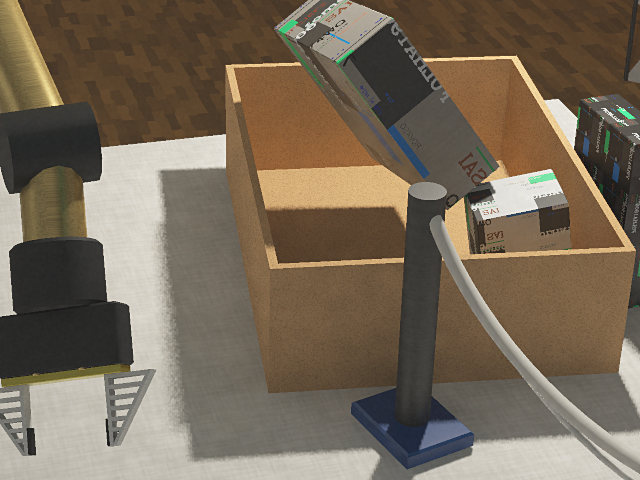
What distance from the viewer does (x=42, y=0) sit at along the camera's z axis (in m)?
3.949

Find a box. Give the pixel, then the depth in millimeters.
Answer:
(518, 215), 1344 millimeters

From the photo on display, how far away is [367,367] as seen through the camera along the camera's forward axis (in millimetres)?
1323

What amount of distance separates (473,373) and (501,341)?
0.219 m

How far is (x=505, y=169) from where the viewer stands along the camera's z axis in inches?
66.08

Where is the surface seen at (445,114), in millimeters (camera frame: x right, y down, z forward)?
(105, -105, 1344)

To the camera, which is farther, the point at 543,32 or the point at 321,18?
the point at 543,32

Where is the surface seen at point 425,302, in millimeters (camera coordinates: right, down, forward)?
(79, 47, 1205)

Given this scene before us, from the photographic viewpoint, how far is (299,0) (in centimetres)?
399.5

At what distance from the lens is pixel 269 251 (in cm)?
128.6

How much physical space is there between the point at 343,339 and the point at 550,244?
20.3 centimetres

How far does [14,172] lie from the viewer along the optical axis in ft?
3.603

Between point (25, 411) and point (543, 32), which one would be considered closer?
point (25, 411)

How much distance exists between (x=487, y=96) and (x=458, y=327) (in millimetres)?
410

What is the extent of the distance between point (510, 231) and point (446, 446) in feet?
0.680

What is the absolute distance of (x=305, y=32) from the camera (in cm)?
142.9

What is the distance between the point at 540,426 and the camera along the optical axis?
4.240ft

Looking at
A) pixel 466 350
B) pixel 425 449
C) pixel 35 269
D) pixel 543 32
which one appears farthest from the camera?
pixel 543 32
